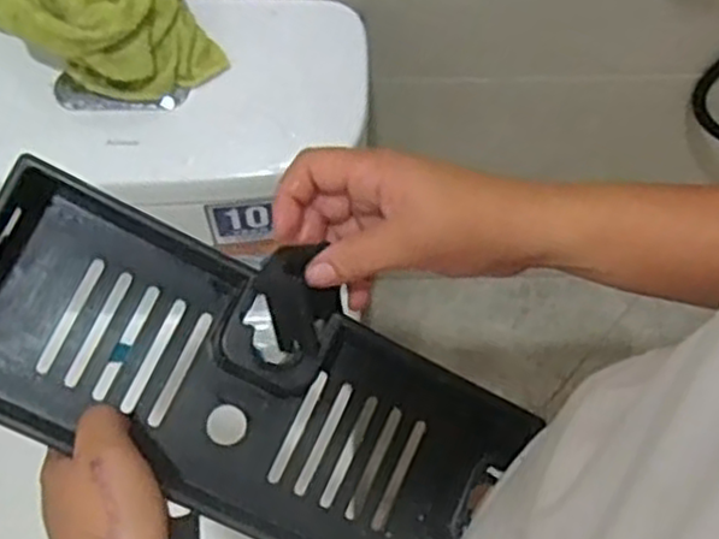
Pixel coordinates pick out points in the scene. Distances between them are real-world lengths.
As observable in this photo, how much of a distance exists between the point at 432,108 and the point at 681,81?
0.253 meters

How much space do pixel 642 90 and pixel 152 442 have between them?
2.202 ft

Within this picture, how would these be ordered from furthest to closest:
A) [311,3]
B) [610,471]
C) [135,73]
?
[311,3] > [135,73] > [610,471]

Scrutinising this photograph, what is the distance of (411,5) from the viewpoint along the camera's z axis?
75.9 centimetres

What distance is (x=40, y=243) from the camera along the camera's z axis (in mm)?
406

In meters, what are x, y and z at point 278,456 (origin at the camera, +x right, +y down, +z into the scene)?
(-0.041, 0.096, 0.424)

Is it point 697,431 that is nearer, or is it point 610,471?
point 697,431

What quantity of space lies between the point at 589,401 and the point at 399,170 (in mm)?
133

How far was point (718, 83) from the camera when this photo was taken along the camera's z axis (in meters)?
0.873

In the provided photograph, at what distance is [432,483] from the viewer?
17.47 inches

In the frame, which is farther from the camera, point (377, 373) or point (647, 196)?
point (377, 373)

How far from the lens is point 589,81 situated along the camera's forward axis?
865 millimetres

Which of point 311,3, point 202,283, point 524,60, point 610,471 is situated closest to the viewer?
point 610,471

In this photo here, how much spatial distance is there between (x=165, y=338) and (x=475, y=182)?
0.173 m

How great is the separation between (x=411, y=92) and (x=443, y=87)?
1.33 inches

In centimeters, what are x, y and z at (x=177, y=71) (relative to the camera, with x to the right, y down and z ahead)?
(-14.6, -15.9, 67.4)

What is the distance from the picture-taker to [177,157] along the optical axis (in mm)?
658

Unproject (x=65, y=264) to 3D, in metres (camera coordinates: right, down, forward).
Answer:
(-0.146, -0.003, 0.412)

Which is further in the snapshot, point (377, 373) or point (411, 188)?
point (377, 373)

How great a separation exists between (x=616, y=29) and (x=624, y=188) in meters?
0.473

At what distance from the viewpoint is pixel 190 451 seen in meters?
0.414

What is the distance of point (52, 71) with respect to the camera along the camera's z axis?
68.7 centimetres

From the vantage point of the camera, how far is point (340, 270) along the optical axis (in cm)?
39.0
